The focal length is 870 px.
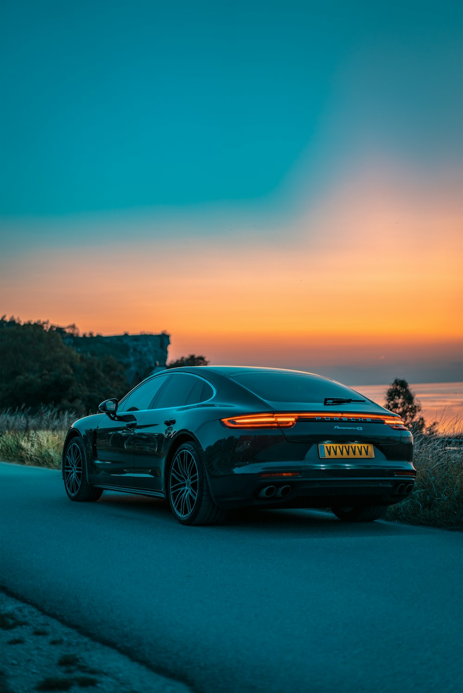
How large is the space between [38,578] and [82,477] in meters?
4.79

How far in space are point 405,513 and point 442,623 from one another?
14.7 feet

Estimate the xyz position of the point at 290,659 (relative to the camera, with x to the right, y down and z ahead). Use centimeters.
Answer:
(27, 146, 407)

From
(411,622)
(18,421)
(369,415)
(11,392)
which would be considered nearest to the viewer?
(411,622)

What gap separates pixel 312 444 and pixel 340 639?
3443 millimetres

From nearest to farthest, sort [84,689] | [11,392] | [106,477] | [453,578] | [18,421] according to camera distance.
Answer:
1. [84,689]
2. [453,578]
3. [106,477]
4. [18,421]
5. [11,392]

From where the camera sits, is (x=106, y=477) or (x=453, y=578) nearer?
(x=453, y=578)

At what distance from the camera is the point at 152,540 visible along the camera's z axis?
7422mm

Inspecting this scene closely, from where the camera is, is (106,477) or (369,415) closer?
(369,415)

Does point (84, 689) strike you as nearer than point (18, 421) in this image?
Yes

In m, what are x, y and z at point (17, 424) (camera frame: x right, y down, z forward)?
(-6.49, 2.36, 26.44)

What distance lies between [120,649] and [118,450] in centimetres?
565

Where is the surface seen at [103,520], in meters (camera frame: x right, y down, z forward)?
(-1.30, 1.78, 8.88)

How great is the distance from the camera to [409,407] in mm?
19656

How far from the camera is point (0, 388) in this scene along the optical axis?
53.6 meters

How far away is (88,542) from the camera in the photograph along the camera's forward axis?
7.35m

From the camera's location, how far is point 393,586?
5539 millimetres

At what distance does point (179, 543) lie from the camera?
23.6 ft

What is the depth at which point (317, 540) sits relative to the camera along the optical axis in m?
7.37

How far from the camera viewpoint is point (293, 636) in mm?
4426

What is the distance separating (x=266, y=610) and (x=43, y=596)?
146cm

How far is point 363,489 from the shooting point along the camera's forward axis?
310 inches

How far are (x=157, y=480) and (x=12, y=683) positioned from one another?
16.7ft
